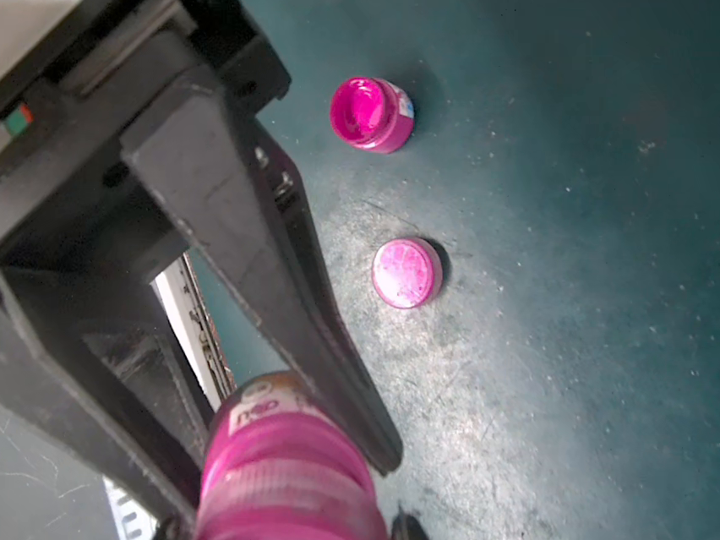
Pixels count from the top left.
- the open small jar located at (371, 117) farther than the surface at (182, 67) by: 17.9 cm
- line length the open small jar located at (371, 117) to the surface at (414, 319): 9.6 cm
- the loose cap located at (406, 271) distance from viewpoint: 28.5 cm
- the surface at (414, 319) range from camera: 29.5 cm
- straight-line distance the loose cap located at (406, 271) to the surface at (589, 494): 11.5 cm
- the surface at (655, 458) z distance from camera: 25.2 cm
- the surface at (584, 362) z distance from camera: 26.1 cm
